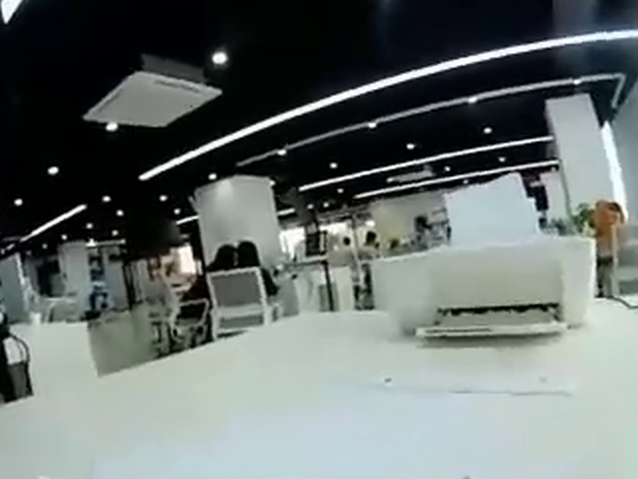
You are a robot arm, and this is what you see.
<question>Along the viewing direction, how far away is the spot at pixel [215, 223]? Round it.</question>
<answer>495 cm</answer>
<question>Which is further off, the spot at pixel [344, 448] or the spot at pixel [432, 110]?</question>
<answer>The spot at pixel [432, 110]</answer>
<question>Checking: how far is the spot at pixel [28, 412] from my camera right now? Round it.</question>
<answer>45 cm</answer>
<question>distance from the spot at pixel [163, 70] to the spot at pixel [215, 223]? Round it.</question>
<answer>229 cm</answer>
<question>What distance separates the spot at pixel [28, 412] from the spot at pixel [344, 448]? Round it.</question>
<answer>46 cm</answer>
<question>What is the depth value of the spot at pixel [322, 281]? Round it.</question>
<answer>406 cm</answer>
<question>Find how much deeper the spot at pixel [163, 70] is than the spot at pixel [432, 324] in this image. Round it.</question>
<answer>222 cm</answer>
